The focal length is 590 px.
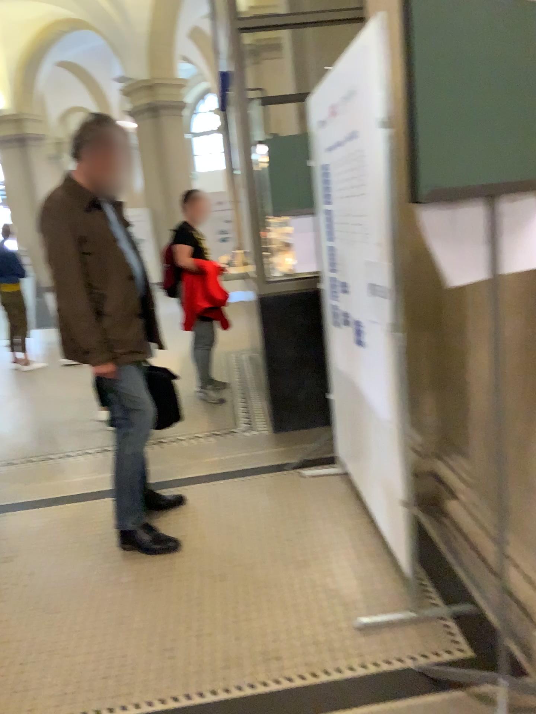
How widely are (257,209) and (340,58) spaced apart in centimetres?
152

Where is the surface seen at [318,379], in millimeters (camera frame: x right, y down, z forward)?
(325, 161, 3910)

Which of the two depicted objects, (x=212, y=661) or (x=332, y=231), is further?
(x=332, y=231)

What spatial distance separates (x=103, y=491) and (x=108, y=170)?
1799 millimetres

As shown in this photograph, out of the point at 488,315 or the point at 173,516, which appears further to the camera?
the point at 173,516

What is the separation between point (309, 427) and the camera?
3953 mm

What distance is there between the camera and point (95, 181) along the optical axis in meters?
2.59

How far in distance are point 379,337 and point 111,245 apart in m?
1.29

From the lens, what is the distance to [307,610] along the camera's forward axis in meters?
2.18

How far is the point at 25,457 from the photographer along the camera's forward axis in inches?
160

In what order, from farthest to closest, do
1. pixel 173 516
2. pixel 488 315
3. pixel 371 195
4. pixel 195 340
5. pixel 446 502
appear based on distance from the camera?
pixel 195 340 > pixel 173 516 > pixel 446 502 > pixel 371 195 > pixel 488 315

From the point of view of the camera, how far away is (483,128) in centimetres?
124

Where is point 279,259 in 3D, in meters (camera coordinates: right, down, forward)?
(0.06, -0.59, 3.69)

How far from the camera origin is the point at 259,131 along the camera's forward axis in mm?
3410

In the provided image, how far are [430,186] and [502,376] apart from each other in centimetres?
85

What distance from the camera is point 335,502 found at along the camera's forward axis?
2.99 meters

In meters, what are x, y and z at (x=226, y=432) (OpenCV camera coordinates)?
(-0.30, 0.54, 4.16)

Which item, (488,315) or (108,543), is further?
(108,543)

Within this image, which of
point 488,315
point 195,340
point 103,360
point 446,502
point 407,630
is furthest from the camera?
point 195,340

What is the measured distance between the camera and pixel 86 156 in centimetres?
257

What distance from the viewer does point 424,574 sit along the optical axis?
7.68 feet

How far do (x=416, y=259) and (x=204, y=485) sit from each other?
169 centimetres

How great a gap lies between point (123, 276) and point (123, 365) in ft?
1.33
